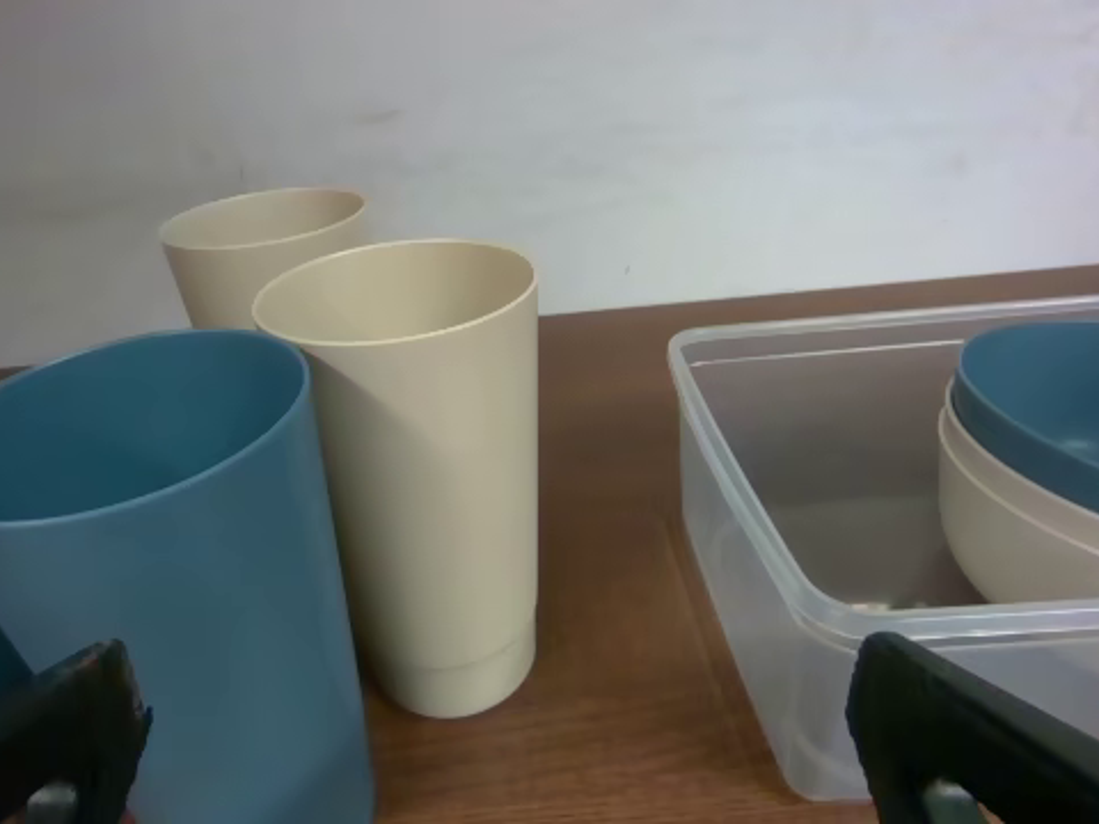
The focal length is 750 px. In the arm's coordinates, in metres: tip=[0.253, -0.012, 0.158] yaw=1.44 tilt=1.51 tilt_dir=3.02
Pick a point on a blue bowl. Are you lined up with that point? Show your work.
Blue bowl: pixel (1093, 401)
Going straight down, the gripper lands: below the image
Error right in the image ≈ 0.271 m
Error up in the image ≈ 0.241 m
Image right, in the arm's axes = (cos(yaw), sin(yaw)) = (cos(1.44), sin(1.44)) = (0.130, 0.991)
Image up, in the arm's axes = (-sin(yaw), cos(yaw)) = (-0.991, 0.130)
Move = error right × image right + error up × image up = 0.271 × (0.130, 0.991) + 0.241 × (-0.991, 0.130) = (-0.204, 0.300) m
Goal = tip + move = (0.253, -0.012) + (-0.204, 0.300) = (0.049, 0.288) m
Length of the move = √((-0.204)² + 0.300²) = 0.363 m
Lined up (within 0.02 m)? 0.363 ≥ 0.02, so no
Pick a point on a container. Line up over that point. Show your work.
Container: pixel (809, 392)
Going straight down, the gripper lands: below the image
Error right in the image ≈ 0.140 m
Error up in the image ≈ 0.252 m
Image right, in the arm's axes = (cos(yaw), sin(yaw)) = (cos(1.44), sin(1.44)) = (0.130, 0.991)
Image up, in the arm's axes = (-sin(yaw), cos(yaw)) = (-0.991, 0.130)
Move = error right × image right + error up × image up = 0.140 × (0.130, 0.991) + 0.252 × (-0.991, 0.130) = (-0.232, 0.172) m
Goal = tip + move = (0.253, -0.012) + (-0.232, 0.172) = (0.021, 0.160) m
Length of the move = √((-0.232)² + 0.172²) = 0.289 m
Lined up before the move (within 0.02 m)? 0.289 ≥ 0.02, so no
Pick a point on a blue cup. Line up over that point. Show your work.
Blue cup: pixel (147, 436)
Going straight down, the gripper lands: below the image
Error right in the image ≈ -0.119 m
Error up in the image ≈ 0.140 m
Image right, in the arm's axes = (cos(yaw), sin(yaw)) = (cos(1.44), sin(1.44)) = (0.130, 0.991)
Image up, in the arm's axes = (-sin(yaw), cos(yaw)) = (-0.991, 0.130)
Move = error right × image right + error up × image up = -0.119 × (0.130, 0.991) + 0.140 × (-0.991, 0.130) = (-0.154, -0.100) m
Goal = tip + move = (0.253, -0.012) + (-0.154, -0.100) = (0.099, -0.112) m
Length of the move = √((-0.154)² + (-0.100)²) = 0.184 m
Lined up before the move (within 0.02 m)? 0.184 ≥ 0.02, so no
